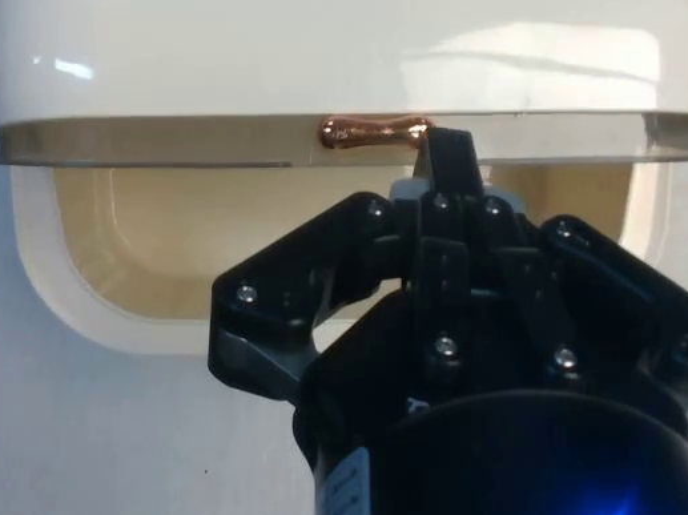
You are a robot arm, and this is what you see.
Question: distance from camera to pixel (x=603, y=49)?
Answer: 31.0 cm.

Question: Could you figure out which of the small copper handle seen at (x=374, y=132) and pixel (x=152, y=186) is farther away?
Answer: Pixel (x=152, y=186).

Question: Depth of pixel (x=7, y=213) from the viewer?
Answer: 57.6 cm.

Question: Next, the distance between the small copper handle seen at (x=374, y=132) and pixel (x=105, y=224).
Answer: 31.0 cm.

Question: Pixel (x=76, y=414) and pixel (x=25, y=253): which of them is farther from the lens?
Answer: Pixel (x=76, y=414).

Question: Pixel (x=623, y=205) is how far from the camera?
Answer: 45.5 cm.

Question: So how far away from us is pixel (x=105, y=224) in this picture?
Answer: 55.7 cm.

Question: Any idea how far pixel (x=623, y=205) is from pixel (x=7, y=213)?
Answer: 41.2 cm.

